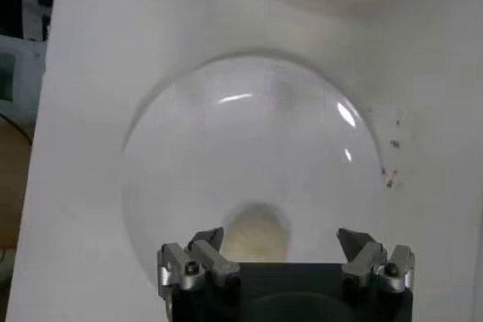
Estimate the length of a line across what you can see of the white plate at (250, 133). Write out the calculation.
Physical size: about 30.3 cm
Opposite edges: (125, 173), (376, 152)
Size in pixels = sqrt((376 - 125)^2 + (173 - 152)^2) = 252 px
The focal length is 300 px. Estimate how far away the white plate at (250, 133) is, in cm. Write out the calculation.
Depth = focal length * physical size / size in pixels = 300 * 30.3 / 252 = 36.1 cm
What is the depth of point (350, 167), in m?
0.392
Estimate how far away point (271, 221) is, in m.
0.386
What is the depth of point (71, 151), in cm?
34.8
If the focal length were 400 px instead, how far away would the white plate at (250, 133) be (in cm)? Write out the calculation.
Depth = focal length * physical size / size in pixels = 400 * 30.3 / 252 = 48.1 cm
